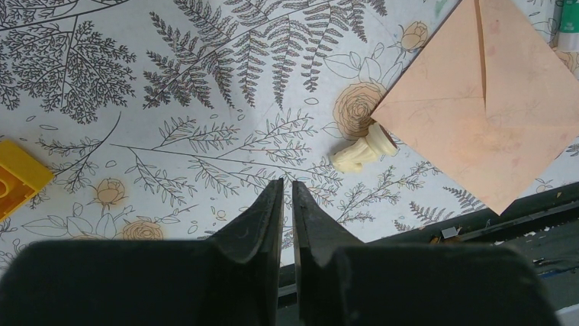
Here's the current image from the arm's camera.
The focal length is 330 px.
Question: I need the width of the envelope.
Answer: 0.112 meters

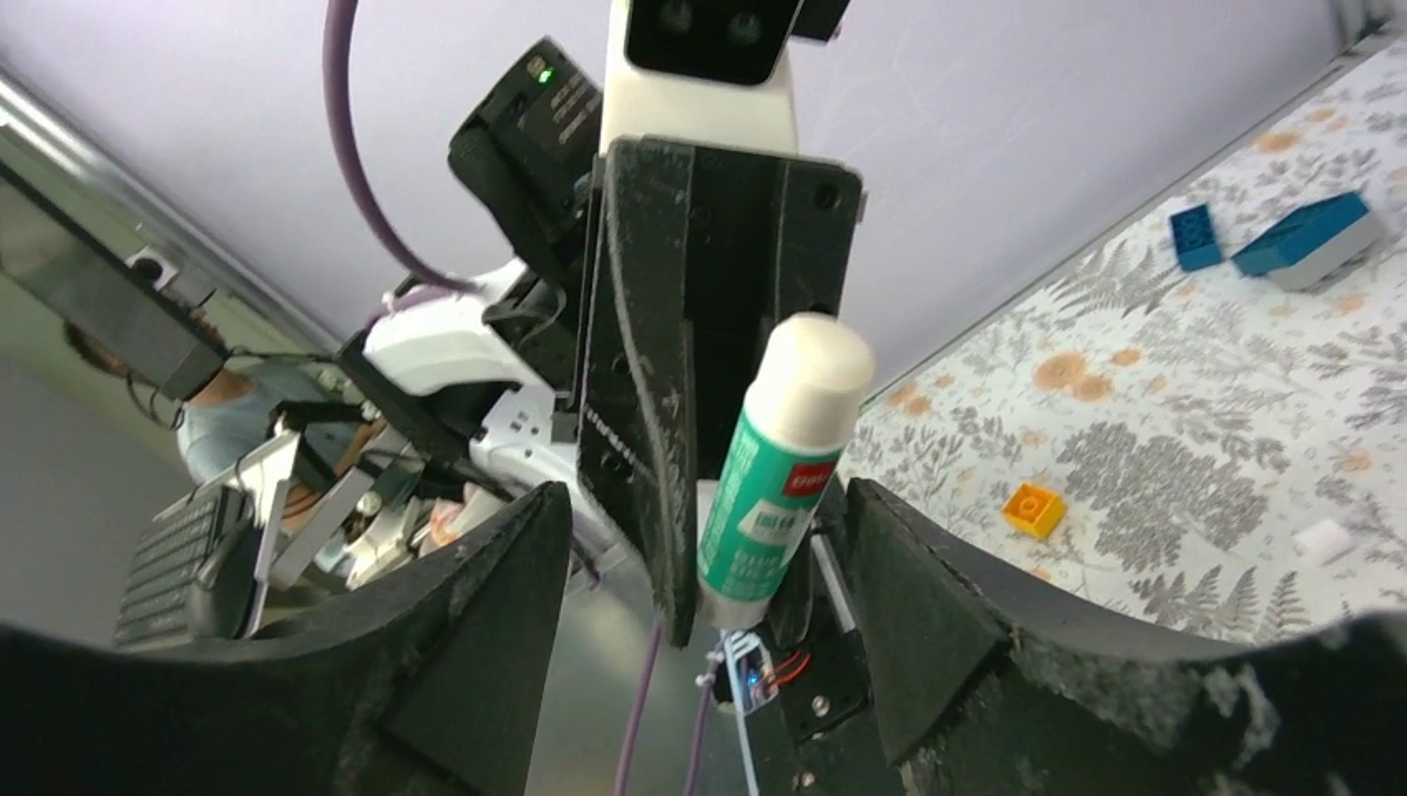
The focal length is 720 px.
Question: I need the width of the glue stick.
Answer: 0.017 meters

